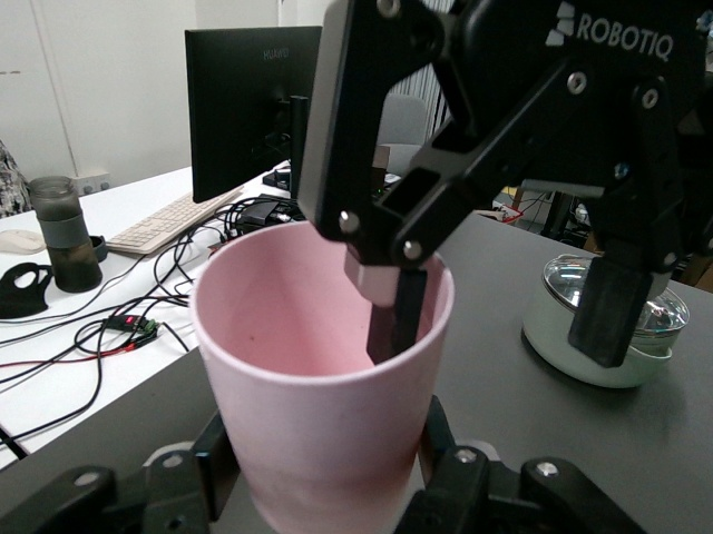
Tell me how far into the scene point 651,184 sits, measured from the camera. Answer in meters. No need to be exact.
I'd estimate 0.14 m.
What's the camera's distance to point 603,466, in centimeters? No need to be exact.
Its depth is about 62 cm.
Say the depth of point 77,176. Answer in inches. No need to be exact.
It's 83 in away.
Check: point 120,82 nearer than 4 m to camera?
yes
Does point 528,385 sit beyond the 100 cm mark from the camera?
no
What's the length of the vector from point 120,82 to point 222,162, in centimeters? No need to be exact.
It comes to 170 cm.
